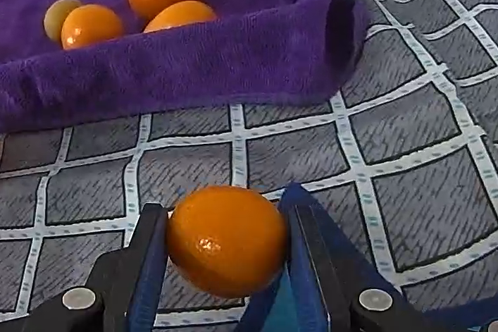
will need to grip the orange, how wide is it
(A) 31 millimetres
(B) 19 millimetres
A
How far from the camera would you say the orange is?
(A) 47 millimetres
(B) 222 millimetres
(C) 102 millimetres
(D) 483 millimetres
C
